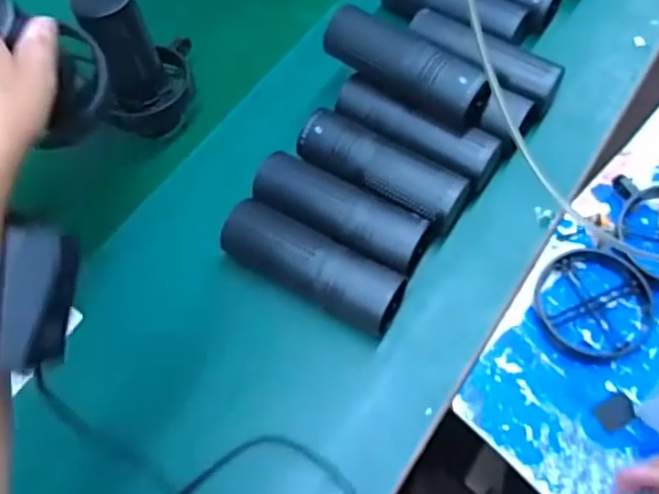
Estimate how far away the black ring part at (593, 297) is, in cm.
54.5
